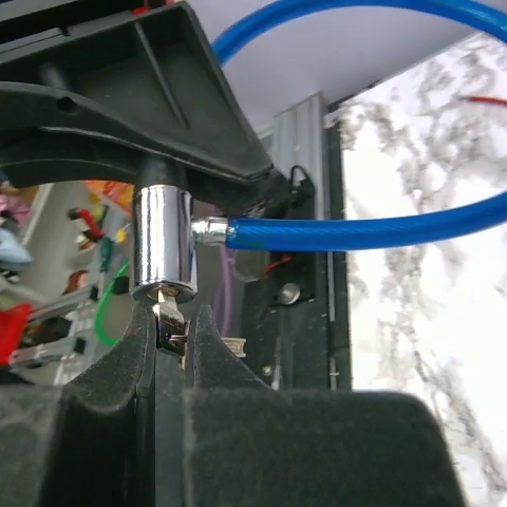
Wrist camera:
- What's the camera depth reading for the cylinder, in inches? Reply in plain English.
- Roughly 5.4 in.
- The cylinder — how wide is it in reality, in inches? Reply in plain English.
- Around 0.8 in across.
